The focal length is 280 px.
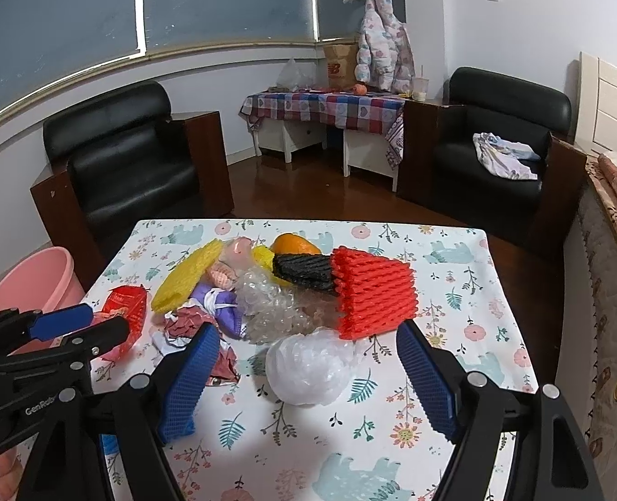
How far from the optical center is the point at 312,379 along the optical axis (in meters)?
0.16

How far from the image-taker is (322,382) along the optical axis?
0.527ft

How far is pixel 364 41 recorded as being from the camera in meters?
1.31

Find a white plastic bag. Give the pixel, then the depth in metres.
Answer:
[307, 367], 0.164 metres

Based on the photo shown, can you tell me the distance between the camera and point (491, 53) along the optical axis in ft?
3.77

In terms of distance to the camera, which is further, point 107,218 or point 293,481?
point 107,218

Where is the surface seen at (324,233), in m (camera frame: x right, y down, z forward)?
(0.021, -0.022, 0.351)

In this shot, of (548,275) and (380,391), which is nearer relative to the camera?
(380,391)

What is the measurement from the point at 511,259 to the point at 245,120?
6.612 ft

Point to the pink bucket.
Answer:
(33, 288)

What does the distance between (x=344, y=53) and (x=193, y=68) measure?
100.6 centimetres

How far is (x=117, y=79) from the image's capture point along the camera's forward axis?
113.9 cm

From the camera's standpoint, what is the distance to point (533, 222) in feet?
3.00

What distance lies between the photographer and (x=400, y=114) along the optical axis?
123.1cm

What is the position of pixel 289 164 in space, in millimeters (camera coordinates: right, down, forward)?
(-136, -622, 1972)

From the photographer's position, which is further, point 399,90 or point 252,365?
point 399,90

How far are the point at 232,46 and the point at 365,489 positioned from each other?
2231mm

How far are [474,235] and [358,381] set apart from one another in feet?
0.83

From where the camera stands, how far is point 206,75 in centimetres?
158.3
